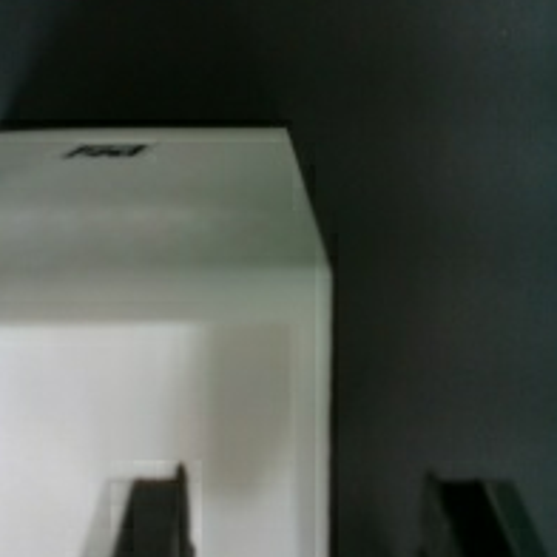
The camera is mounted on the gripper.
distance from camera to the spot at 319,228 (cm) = 18
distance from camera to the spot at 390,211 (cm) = 18
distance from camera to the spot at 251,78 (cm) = 17
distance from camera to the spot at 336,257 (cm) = 19
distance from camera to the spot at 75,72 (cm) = 17
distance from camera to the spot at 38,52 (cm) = 17
